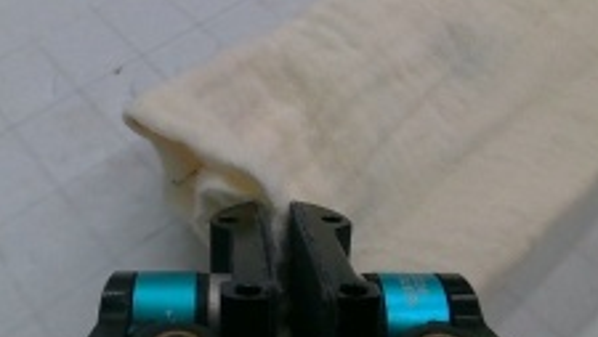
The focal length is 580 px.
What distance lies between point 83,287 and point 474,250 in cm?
7.8

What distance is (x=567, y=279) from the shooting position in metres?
0.129

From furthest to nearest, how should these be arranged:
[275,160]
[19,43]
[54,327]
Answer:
[19,43] → [275,160] → [54,327]

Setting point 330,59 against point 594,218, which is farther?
point 330,59

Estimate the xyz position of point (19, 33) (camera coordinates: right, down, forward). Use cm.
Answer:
(-7.8, -3.8, 15.6)

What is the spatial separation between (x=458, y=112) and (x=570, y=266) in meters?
0.046

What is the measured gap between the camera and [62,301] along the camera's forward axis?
11.2cm

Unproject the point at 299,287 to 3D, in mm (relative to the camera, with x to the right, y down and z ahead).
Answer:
(0, 19, 91)

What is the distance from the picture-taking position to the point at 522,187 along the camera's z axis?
0.427ft

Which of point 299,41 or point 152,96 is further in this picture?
point 299,41

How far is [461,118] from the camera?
154 mm

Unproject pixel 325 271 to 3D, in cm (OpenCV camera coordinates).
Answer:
(0.4, 1.5, 8.2)

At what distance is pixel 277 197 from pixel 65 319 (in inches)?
1.96

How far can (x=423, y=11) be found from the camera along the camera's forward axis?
180 mm

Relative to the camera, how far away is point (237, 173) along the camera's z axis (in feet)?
0.398

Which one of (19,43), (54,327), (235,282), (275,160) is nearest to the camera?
(235,282)

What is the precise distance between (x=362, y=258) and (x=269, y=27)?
0.079 meters

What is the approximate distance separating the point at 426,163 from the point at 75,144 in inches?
3.30

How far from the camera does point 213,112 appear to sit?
14.1 cm

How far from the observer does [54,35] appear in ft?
0.514

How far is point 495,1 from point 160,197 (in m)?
0.121

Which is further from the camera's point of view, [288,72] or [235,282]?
[288,72]

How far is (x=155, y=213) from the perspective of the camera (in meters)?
0.124
